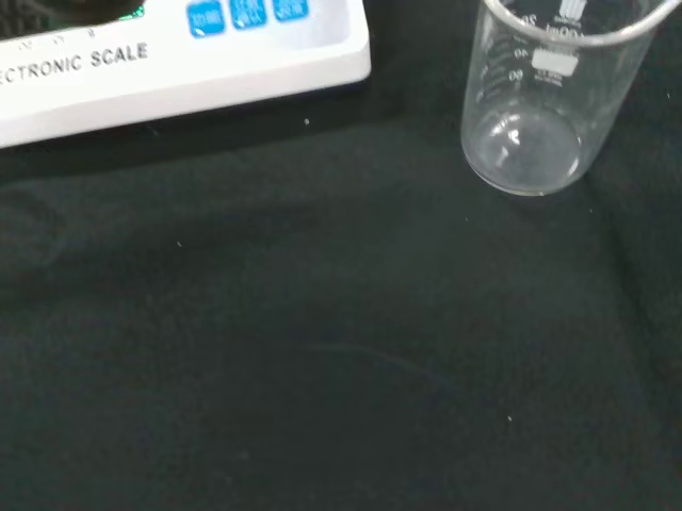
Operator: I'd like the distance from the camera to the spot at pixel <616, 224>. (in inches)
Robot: Around 9.0 in.
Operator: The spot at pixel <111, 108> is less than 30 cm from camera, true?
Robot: Yep.
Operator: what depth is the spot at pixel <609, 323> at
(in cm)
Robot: Around 21.3 cm.
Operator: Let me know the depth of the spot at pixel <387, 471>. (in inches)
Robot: Around 7.7 in.
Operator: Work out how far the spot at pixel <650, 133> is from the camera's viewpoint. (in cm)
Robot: Around 24.7 cm.
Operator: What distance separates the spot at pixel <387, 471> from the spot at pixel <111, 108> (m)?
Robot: Around 0.166 m.
